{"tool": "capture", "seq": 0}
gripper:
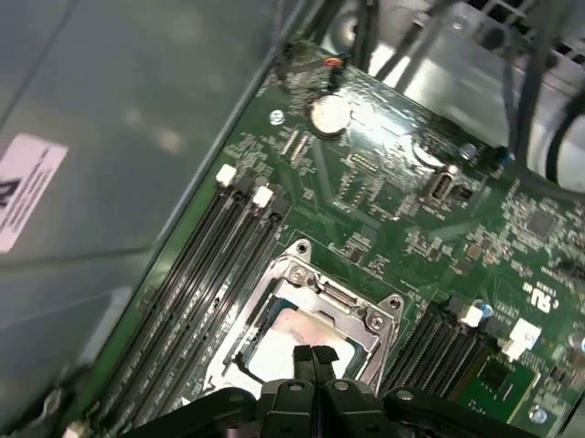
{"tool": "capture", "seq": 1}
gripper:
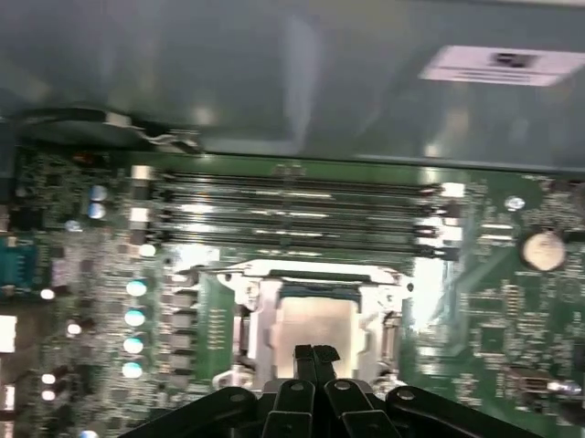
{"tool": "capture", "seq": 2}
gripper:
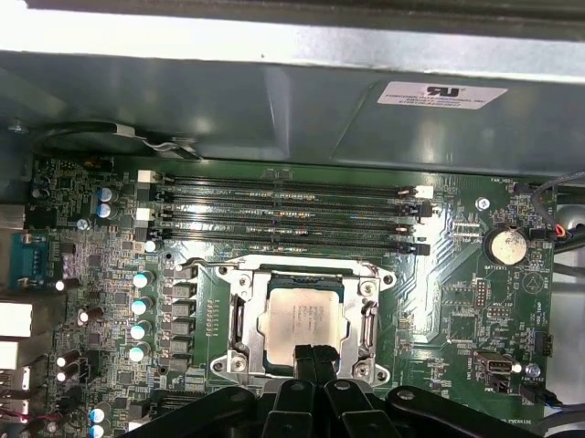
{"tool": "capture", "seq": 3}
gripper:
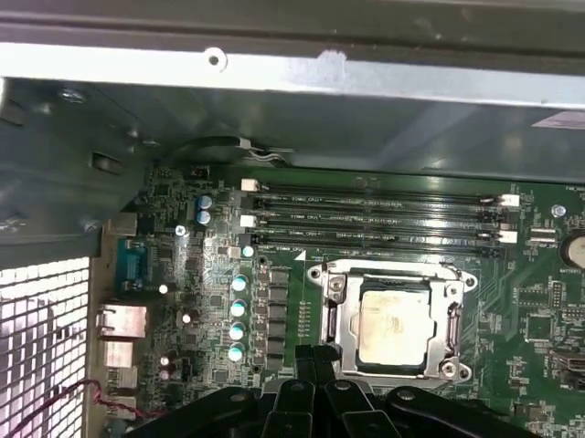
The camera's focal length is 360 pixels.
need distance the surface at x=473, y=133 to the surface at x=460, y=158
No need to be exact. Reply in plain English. Taking depth into account, the surface at x=473, y=133 and the surface at x=460, y=158 are 4cm apart.
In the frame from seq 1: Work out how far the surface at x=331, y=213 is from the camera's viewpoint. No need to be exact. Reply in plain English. The surface at x=331, y=213 has a depth from the camera of 19cm.
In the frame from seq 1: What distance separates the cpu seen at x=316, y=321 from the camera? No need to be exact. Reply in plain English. Seen from the camera, the cpu seen at x=316, y=321 lies at a depth of 18cm.
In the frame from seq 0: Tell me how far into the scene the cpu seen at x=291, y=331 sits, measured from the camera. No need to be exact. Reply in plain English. The cpu seen at x=291, y=331 lies at roughly 18cm from the camera.
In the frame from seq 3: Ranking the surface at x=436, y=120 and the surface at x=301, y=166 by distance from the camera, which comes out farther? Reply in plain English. Between the surface at x=436, y=120 and the surface at x=301, y=166, the one lying at greater depth is the surface at x=301, y=166.
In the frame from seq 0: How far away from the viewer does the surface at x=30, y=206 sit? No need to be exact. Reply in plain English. The distance from the camera to the surface at x=30, y=206 is 9cm.
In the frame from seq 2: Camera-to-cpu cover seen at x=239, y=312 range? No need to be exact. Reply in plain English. The range from the camera to the cpu cover seen at x=239, y=312 is 20cm.
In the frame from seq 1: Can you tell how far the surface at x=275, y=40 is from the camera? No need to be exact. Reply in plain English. The range from the camera to the surface at x=275, y=40 is 8cm.
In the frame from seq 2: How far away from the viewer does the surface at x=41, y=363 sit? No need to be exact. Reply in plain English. The depth at the surface at x=41, y=363 is 20cm.
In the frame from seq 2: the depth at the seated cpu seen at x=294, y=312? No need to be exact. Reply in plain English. The z-distance from the camera to the seated cpu seen at x=294, y=312 is 20cm.
